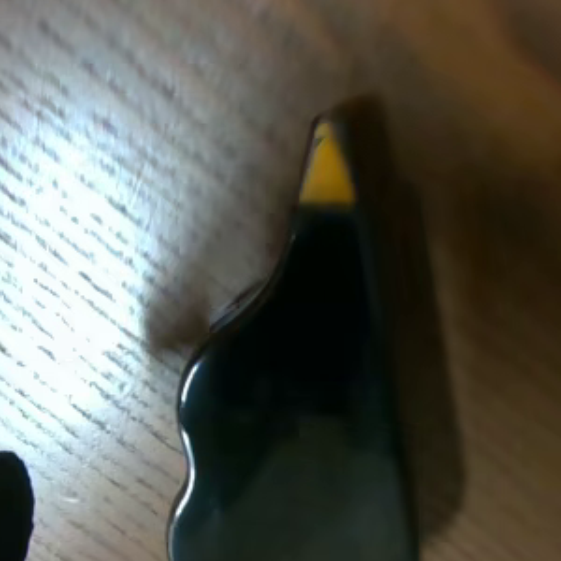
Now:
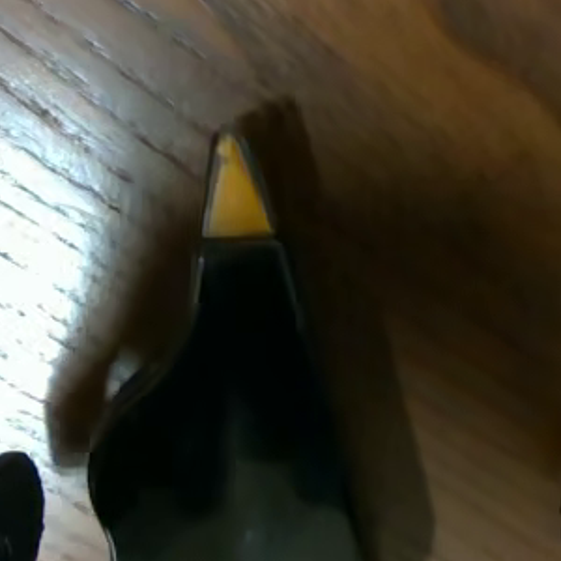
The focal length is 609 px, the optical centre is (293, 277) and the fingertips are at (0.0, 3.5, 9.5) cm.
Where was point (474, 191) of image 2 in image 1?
[528, 183]
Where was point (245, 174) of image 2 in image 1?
[337, 153]
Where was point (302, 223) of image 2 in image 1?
[376, 199]
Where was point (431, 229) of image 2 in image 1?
[487, 213]
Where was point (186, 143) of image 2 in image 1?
[285, 125]
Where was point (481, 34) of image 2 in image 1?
[543, 51]
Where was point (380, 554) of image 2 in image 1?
[418, 506]
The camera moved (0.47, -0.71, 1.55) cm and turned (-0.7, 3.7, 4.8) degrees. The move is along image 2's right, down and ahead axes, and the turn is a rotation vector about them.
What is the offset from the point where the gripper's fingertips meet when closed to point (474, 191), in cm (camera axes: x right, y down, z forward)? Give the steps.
Match in image 1: (528, 183)
Lens distortion: small
Corrected for the turn = (528, 183) rotated by (0.7, -3.7, -4.8) degrees = (476, 160)
Disparity in y = 160 - 191 = -31 px
Pixels from centre = 160 - 277 = -117 px
Depth = (focal length * move down - pixels from centre * move ahead) / disparity = (609 * (-0.71) - (-117) * 1.55) / (-31) = (-432.39 - (-181.35)) / (-31) = -251.04 / (-31) = 8.1 cm
Right of the camera = (x - centre x) * depth / focal length = (474 - 293) * 8.1 / 609 = 2.4 cm
Down from the camera = (y - centre y) * depth / focal length = (191 - 277) * 8.1 / 609 = -1.1 cm
From the fingertips = (right, down, depth) - fingertips = (2.4, -1.1, 8.1) - (0.0, 3.5, 9.5) = (2.4, -4.6, -1.4) cm
Between the fingers? no
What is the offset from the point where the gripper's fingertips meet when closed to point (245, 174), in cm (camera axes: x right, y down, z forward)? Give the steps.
Match in image 1: (337, 153)
Lens distortion: small
Corrected for the turn = (337, 153) rotated by (0.7, -3.7, -4.8) degrees = (287, 144)
Disparity in x = 287 - 245 = 42 px
Pixels from centre = 287 - 293 = -6 px
Depth = (focal length * move right - pixels from centre * move ahead) / disparity = (609 * 0.47 - (-6) * 1.55) / 42 = (286.23 - (-9.3)) / 42 = 295.53 / 42 = 7.0 cm
Right of the camera = (x - centre x) * depth / focal length = (245 - 293) * 7.0 / 609 = -0.6 cm
Down from the camera = (y - centre y) * depth / focal length = (174 - 277) * 7.0 / 609 = -1.2 cm
From the fingertips = (right, down, depth) - fingertips = (-0.6, -1.2, 7.0) - (0.0, 3.5, 9.5) = (-0.6, -4.7, -2.5) cm
Between the fingers? no
